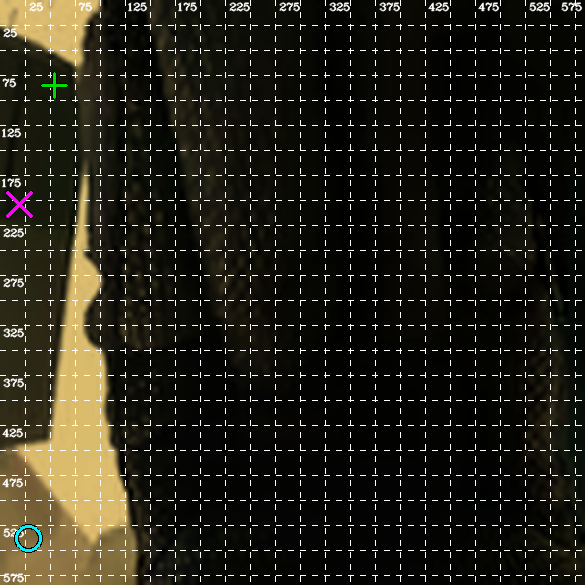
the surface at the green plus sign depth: 789 millimeters
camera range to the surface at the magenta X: 781 millimeters
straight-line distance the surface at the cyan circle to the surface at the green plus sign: 2968 millimeters
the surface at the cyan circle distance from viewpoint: 3297 millimeters
